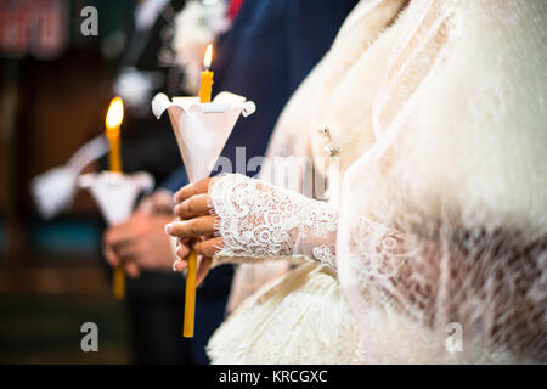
In the real world, how wide is the lace sleeve @ (270, 223)? No need to be exact. Answer: About 7 centimetres.
What distance is the lace sleeve @ (270, 223) from the camera at? No need to be exact. Answer: About 88 centimetres.
open gripper how much for the white cone candle drip shield @ (202, 127)? No need to be exact. Answer: About 8 centimetres.
